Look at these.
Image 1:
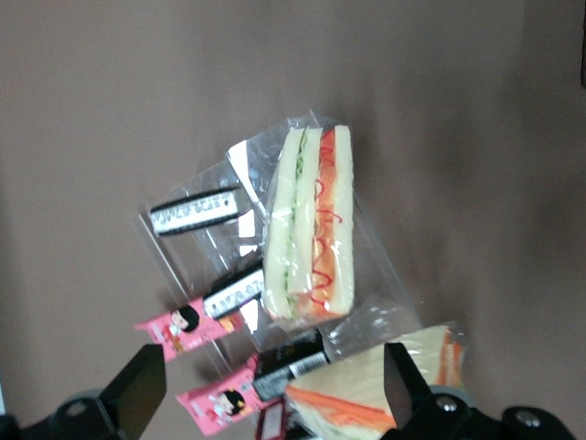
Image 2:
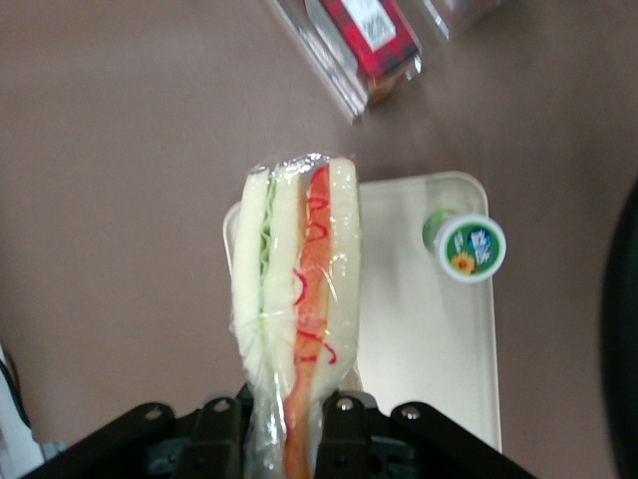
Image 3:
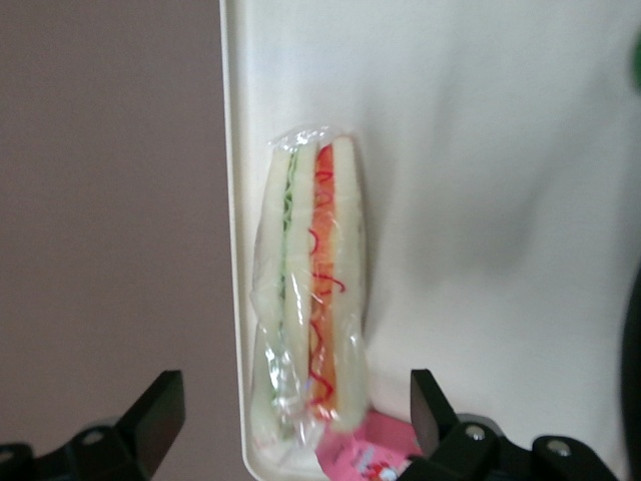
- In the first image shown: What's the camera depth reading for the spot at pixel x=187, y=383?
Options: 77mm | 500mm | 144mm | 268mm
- 500mm
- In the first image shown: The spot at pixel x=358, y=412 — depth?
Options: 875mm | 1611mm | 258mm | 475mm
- 258mm
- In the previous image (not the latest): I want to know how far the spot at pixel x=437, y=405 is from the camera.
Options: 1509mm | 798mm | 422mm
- 422mm
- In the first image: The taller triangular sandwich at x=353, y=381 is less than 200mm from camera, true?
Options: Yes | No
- No
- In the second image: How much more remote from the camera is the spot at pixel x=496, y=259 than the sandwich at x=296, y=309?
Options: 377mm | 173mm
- 173mm
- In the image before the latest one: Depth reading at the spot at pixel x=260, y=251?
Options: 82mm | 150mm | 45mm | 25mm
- 150mm
